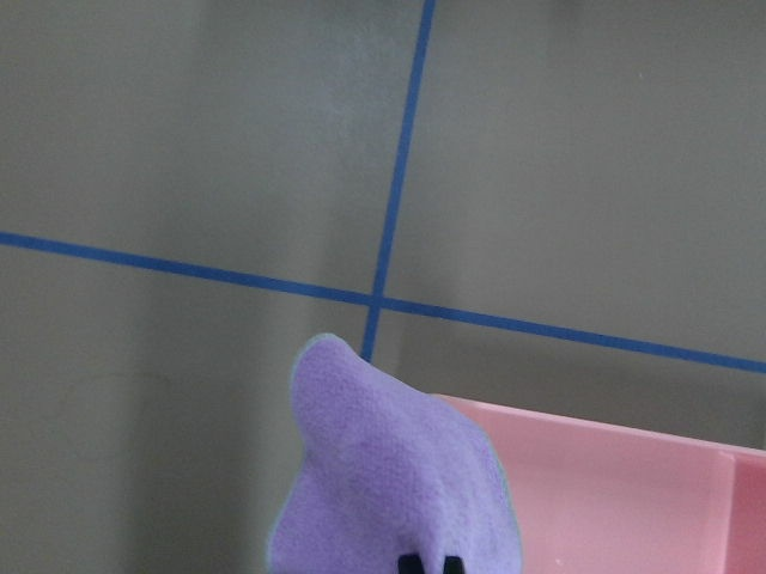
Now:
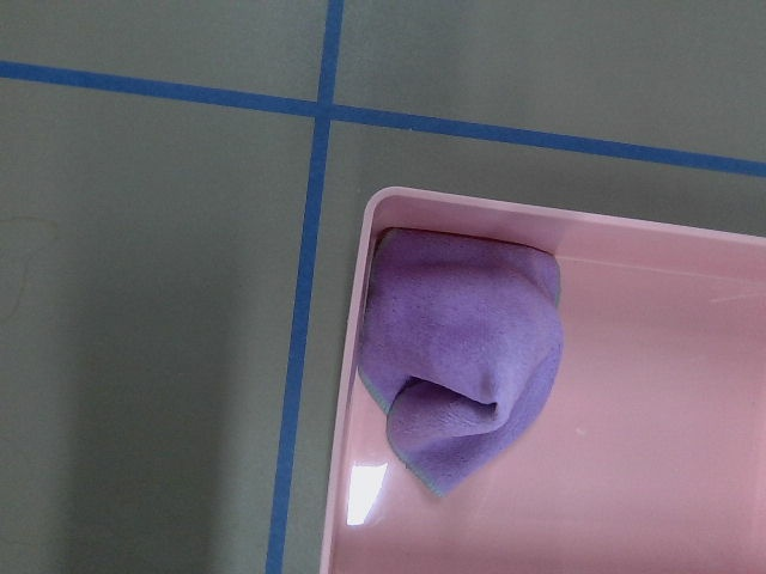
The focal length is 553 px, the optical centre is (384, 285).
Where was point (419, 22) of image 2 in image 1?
[450, 237]
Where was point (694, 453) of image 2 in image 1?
out of view
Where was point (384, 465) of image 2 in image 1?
out of view
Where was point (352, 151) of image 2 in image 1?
[395, 333]
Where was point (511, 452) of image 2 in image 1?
out of view
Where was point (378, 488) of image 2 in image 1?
out of view
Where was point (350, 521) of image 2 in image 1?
out of view
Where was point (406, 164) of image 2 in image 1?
[435, 344]
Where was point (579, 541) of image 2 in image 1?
out of view
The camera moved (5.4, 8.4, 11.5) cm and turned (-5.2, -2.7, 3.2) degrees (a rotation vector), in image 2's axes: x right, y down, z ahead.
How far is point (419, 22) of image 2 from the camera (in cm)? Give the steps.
In image 1: (450, 237)
Lens distortion: small
Corrected for the turn = (450, 237) rotated by (5.2, 2.7, -3.2) degrees = (473, 181)
Parallax in y = 181 − 22 = 159 px
Pixels from centre = 181 − 285 = -104 px
Depth = (focal length × move down − pixels from centre × move ahead) ÷ parallax = (553 × 8.4 − (-104) × 11.5) ÷ 159 = (4645.2 − (-1196)) ÷ 159 = 5841.2 ÷ 159 = 36.7 cm
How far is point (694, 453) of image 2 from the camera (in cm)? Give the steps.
In image 1: out of view, so can't triangulate
Depth by eye ≈ 37.3 cm
